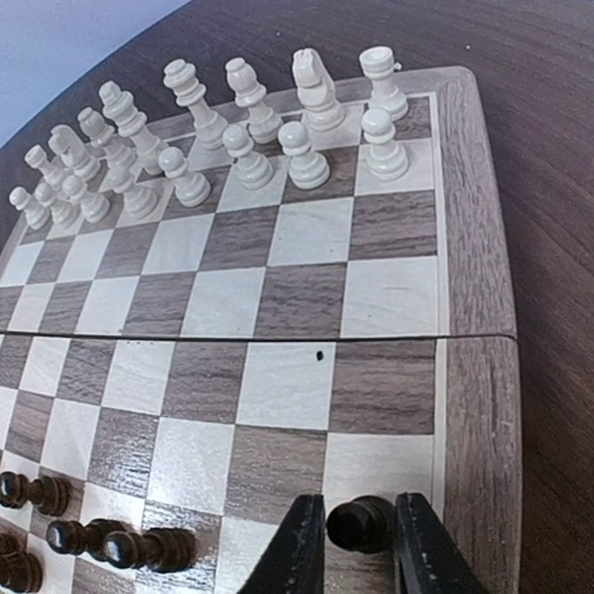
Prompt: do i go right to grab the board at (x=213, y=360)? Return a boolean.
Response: false

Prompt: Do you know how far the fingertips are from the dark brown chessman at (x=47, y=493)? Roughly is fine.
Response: The separation between the fingertips and the dark brown chessman at (x=47, y=493) measures 12 centimetres.

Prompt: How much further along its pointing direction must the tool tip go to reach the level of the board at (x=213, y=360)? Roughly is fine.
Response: Moving straight along its axis, the tool tip reaches the level of the board at (x=213, y=360) after 6 centimetres.

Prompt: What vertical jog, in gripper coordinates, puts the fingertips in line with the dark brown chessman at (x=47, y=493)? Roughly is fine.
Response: For the arm to point straight at the dark brown chessman at (x=47, y=493), its up/down shift in the gripper frame is 3 centimetres down.

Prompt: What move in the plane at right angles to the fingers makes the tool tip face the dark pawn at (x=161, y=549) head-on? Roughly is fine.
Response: Relative to where the gripper currently aims, the dark pawn at (x=161, y=549) lies 6 centimetres left and 3 centimetres down.

